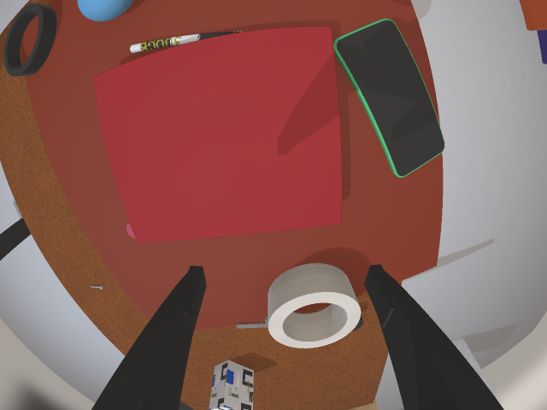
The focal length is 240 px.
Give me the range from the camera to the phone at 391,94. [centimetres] 19 centimetres
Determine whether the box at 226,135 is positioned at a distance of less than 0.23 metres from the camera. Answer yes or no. yes
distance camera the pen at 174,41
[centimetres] 16 centimetres
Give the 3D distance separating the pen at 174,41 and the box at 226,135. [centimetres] 10 centimetres
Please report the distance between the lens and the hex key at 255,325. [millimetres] 309 millimetres
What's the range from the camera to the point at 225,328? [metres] 0.32 metres
